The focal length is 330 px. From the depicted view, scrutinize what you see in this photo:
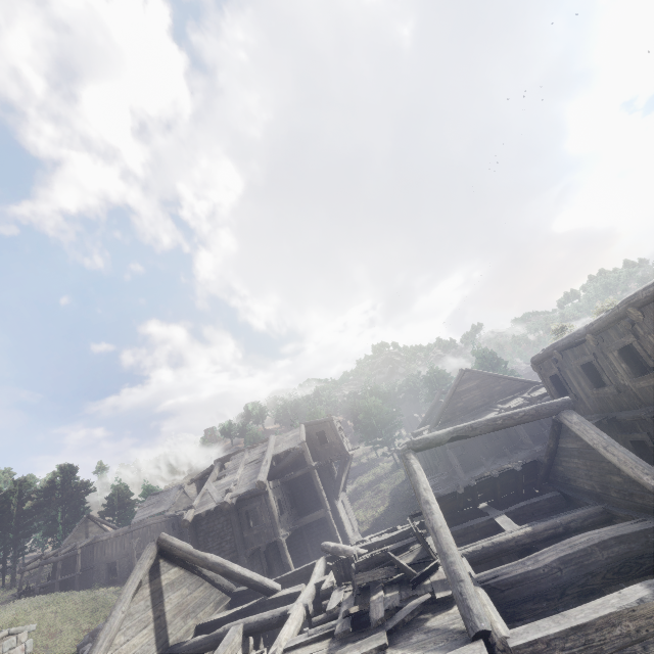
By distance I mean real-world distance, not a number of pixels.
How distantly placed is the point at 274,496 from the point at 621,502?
55.9 feet

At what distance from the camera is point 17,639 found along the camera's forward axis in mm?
13750

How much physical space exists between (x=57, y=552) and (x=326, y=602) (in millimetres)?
49924

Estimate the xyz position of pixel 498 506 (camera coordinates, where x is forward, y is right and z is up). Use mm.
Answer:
(13125, 6870, -7198)

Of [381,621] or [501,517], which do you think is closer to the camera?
[381,621]

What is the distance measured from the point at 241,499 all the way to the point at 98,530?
44042 mm

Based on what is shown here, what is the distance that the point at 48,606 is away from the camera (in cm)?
2312

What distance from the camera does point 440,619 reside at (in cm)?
669

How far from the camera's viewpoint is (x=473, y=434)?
10.2 m

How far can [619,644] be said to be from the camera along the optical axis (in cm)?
484

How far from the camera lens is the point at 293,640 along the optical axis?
7.87m

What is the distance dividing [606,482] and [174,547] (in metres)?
13.4

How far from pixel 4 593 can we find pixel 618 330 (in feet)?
229

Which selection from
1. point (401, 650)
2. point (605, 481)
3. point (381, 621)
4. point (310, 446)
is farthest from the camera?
point (310, 446)

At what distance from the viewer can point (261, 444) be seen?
24.9 meters

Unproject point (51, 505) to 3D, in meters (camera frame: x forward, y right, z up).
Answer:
(53.44, -45.00, -29.14)

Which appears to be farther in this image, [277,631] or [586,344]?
[277,631]

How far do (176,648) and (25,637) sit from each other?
382 inches

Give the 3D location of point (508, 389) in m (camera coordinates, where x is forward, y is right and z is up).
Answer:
(23.58, 13.08, -4.53)

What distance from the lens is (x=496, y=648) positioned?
17.3 ft

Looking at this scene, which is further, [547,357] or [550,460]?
[547,357]

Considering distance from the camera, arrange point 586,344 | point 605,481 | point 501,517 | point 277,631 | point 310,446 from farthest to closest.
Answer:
point 310,446
point 277,631
point 586,344
point 501,517
point 605,481

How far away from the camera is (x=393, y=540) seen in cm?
1348
